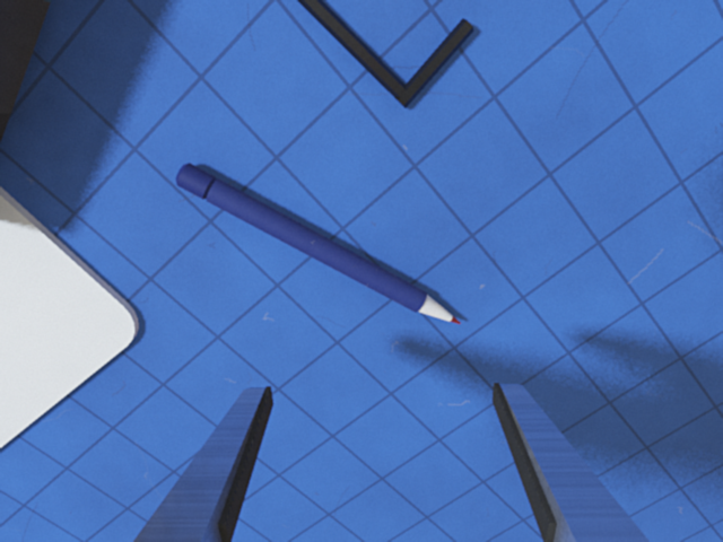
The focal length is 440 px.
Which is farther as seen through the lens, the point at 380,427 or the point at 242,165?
the point at 380,427

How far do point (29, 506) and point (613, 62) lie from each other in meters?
0.259

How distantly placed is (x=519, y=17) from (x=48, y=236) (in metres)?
0.149

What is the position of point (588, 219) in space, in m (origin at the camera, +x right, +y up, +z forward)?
(0.070, 0.016, 0.137)

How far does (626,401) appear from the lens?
6.42 inches

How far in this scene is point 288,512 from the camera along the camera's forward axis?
7.10 inches

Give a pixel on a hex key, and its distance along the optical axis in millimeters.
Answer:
(376, 63), 116 millimeters

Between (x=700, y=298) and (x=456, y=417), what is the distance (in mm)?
92

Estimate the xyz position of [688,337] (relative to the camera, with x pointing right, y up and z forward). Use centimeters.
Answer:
(11.4, -2.3, 15.3)

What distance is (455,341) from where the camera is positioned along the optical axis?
0.152 m

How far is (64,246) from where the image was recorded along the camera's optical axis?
0.449ft

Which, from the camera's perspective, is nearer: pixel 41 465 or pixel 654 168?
pixel 654 168

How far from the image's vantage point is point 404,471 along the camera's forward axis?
0.173 m

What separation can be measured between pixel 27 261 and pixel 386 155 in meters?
0.115

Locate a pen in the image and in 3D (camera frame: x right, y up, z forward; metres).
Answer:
(307, 241), at (-0.016, 0.009, 0.130)

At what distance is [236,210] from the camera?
0.415ft

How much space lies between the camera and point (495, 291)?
14.6cm

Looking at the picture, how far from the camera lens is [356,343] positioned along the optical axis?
5.98 inches
